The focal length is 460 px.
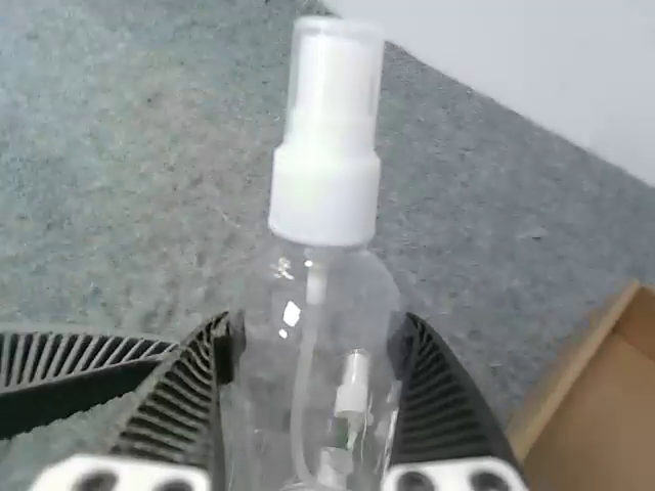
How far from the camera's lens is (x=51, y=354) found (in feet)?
0.474

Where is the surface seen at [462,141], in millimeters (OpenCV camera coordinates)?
(131, -110, 485)

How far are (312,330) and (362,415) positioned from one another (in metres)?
0.029

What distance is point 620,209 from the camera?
450 mm

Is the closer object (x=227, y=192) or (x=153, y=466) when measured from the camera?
(x=153, y=466)

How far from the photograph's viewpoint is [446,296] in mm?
384

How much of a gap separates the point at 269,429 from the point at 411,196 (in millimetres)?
342

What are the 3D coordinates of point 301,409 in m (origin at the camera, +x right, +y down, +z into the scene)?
(-0.010, 0.044, 0.124)

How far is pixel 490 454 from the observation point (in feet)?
0.278

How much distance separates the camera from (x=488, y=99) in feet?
1.712

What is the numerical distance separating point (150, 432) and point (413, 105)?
48.0 centimetres

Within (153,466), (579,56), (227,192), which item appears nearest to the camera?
(153,466)

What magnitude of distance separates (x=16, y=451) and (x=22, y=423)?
0.608 feet

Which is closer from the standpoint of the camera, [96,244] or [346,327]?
[346,327]

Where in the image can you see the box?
(619, 399)

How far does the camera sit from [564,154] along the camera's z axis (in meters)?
0.483

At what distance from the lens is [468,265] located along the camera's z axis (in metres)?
0.403

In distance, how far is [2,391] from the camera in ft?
0.417

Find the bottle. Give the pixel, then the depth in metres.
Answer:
(312, 297), 0.116 metres
